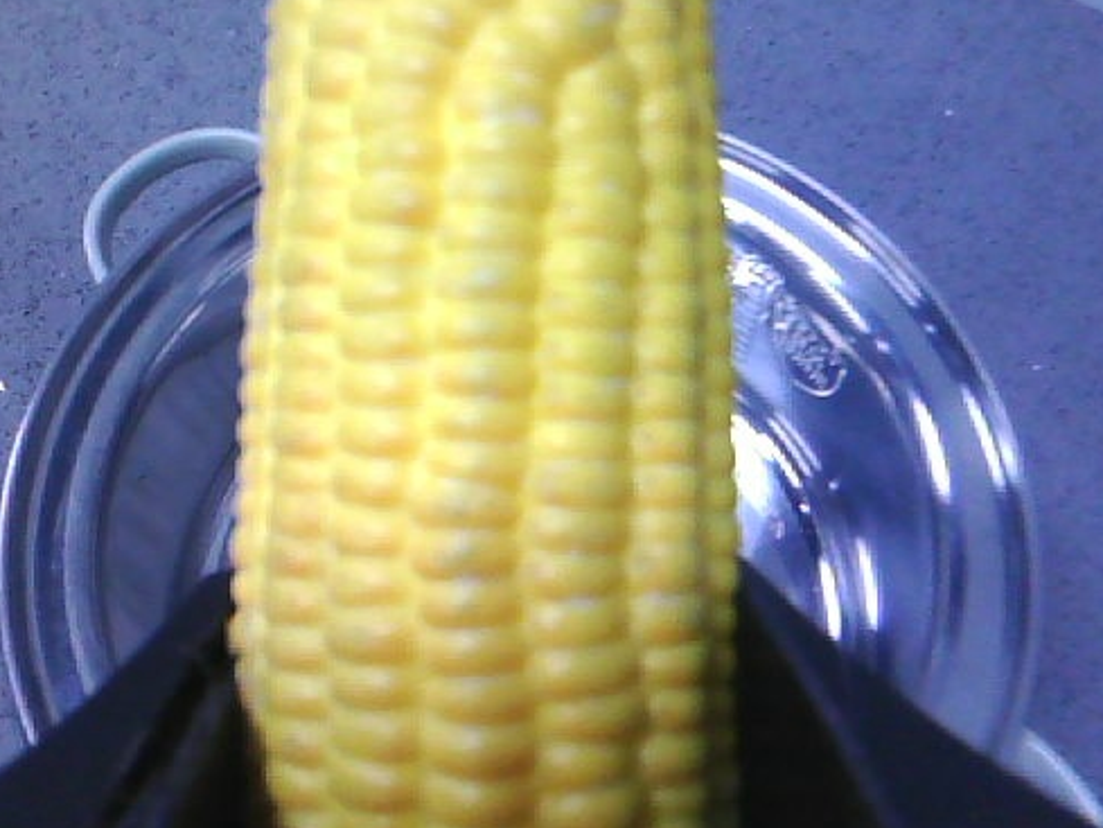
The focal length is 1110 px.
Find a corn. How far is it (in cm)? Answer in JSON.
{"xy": [486, 549], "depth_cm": 8.2}
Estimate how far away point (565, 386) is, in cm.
8.5
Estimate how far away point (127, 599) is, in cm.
27.3
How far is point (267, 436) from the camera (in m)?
0.089
